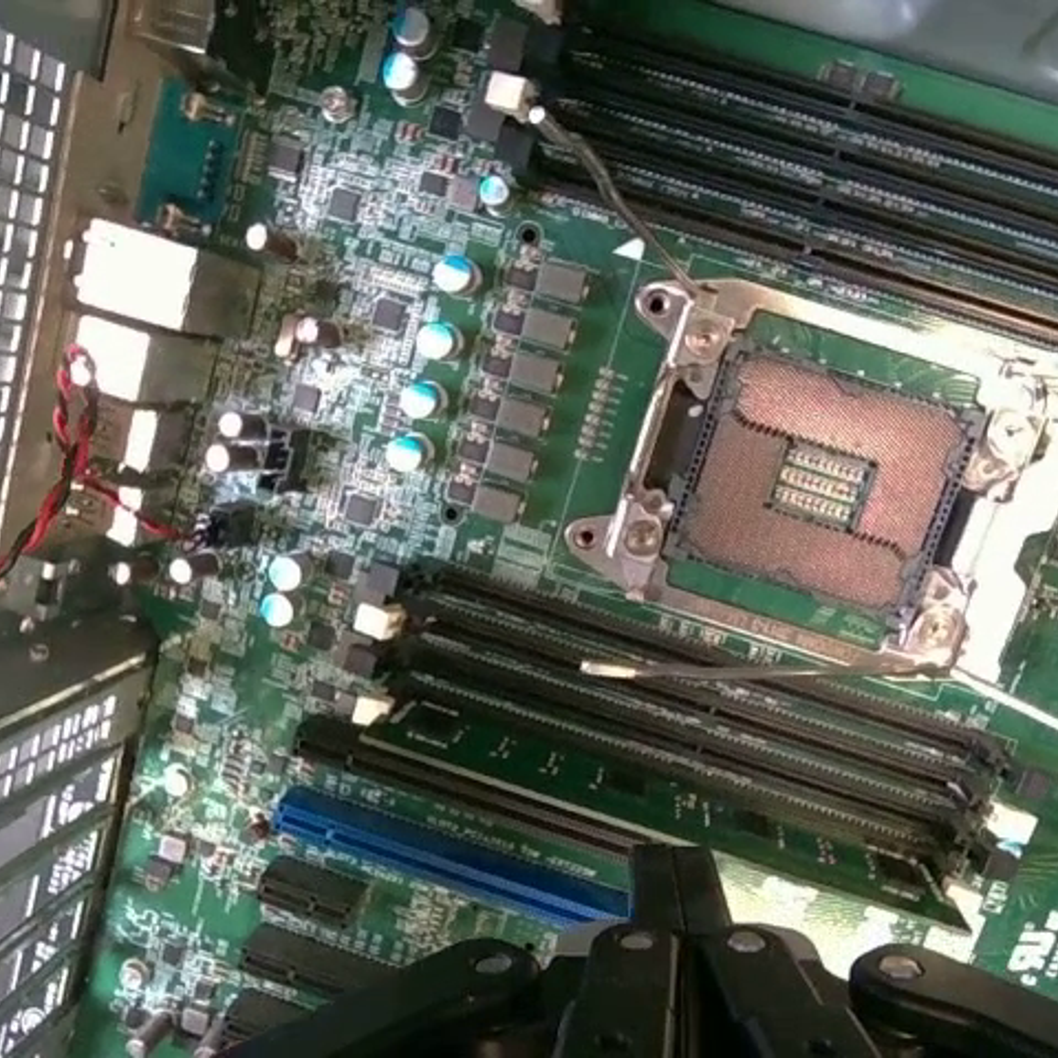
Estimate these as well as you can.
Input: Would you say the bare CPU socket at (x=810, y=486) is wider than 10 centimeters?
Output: No.
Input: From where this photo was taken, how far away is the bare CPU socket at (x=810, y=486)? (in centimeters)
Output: The camera is separated from the bare CPU socket at (x=810, y=486) by 19.9 centimeters.
